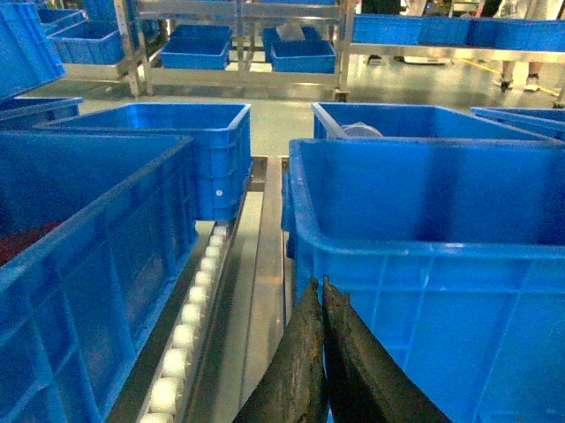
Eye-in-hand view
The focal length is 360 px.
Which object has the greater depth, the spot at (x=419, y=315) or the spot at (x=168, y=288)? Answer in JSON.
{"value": "spot at (x=168, y=288)"}
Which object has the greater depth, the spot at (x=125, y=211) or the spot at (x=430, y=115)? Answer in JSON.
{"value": "spot at (x=430, y=115)"}
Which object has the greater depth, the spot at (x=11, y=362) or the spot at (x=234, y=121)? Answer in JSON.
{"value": "spot at (x=234, y=121)"}
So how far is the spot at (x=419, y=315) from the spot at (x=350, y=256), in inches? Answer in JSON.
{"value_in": 2.6}
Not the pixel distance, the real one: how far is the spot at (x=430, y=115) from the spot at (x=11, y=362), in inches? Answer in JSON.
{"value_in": 38.7}
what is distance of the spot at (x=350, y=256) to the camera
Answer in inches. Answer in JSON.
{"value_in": 8.4}
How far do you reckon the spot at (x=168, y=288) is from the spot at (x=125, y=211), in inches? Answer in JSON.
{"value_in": 5.9}
